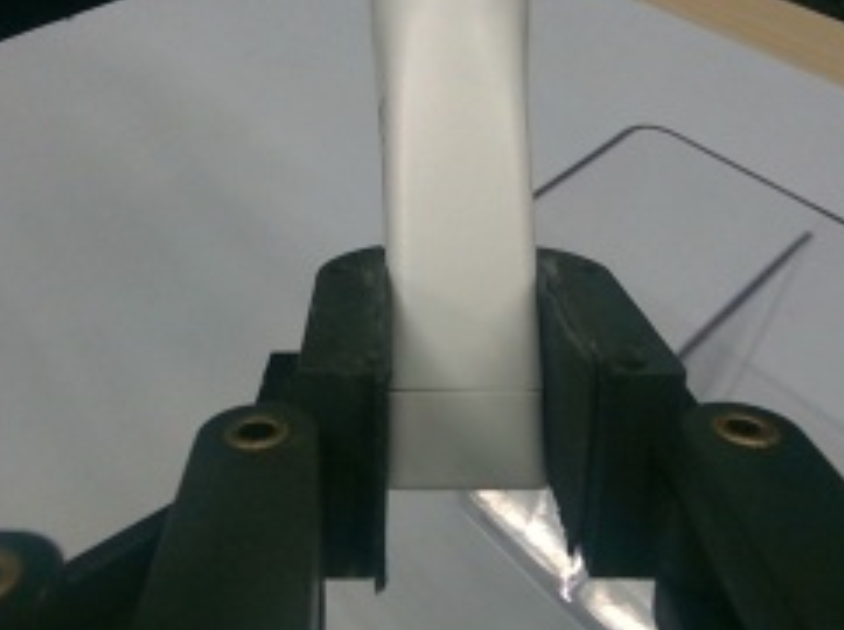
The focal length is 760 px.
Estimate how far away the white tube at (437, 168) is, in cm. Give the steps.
True size ≈ 1.6 cm
Endpoints: (385, 170), (525, 167)
Size in pixels = √((525 − 385)² + (170 − 167)²) = 140 px
Distance from the camera = focal length × true size ÷ size in pixels = 760 × 1.6 ÷ 140 = 8.7 cm
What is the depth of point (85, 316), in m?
0.270
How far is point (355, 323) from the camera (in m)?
0.077
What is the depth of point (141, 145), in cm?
34.0
